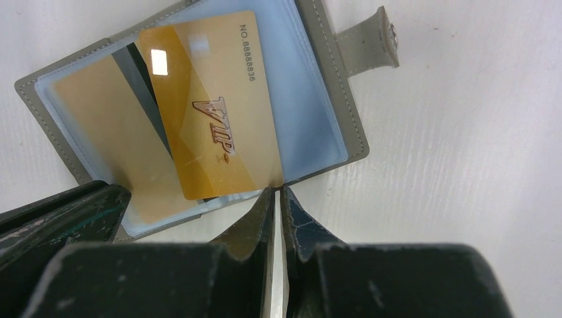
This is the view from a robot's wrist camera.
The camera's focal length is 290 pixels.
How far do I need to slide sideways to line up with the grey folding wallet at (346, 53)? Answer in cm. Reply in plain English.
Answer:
For the grey folding wallet at (346, 53): 3.5 centimeters to the right.
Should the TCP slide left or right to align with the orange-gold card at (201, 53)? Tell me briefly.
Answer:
I'd say left.
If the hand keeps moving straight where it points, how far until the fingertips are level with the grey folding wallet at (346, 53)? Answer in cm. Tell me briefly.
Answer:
Roughly 5.2 centimeters.
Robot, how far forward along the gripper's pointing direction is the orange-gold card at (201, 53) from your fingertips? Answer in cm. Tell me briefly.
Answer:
The orange-gold card at (201, 53): 4.1 centimeters.
